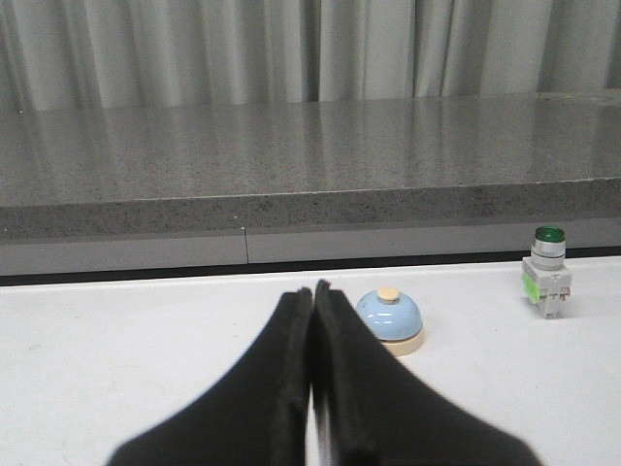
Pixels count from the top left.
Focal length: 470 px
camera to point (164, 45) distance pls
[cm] ~102.7 cm.
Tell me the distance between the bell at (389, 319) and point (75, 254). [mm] ~357 mm.
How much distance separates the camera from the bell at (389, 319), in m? ~0.405 m.
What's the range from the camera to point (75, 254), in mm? ~535 mm.
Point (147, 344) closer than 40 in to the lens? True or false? True.
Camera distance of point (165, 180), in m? ~0.566 m.
